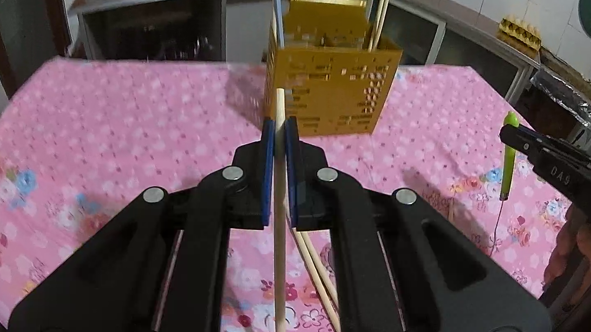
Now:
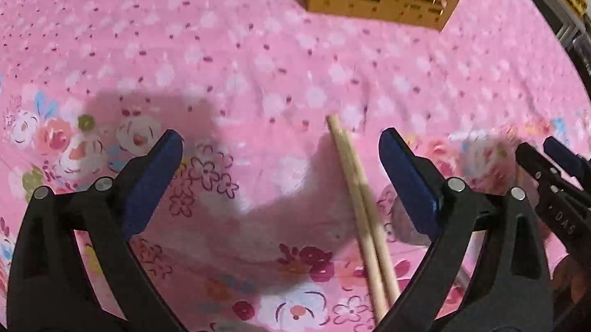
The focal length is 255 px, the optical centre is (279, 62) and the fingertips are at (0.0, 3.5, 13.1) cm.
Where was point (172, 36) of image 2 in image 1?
[177, 160]
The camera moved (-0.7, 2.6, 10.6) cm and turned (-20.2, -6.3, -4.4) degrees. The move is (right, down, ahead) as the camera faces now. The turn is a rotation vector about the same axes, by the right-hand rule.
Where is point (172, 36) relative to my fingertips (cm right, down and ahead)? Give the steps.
Match in image 1: (177, 160)
Lens distortion: too large to triangulate
Depth: about 18.6 cm
Right of the camera: about -8.3 cm
Down from the camera: about -2.1 cm
From the fingertips = (right, down, depth) - fingertips = (-8.3, -2.1, 18.6) - (0.0, 3.5, 13.1) = (-8.3, -5.6, 5.5) cm
Between the fingers? no
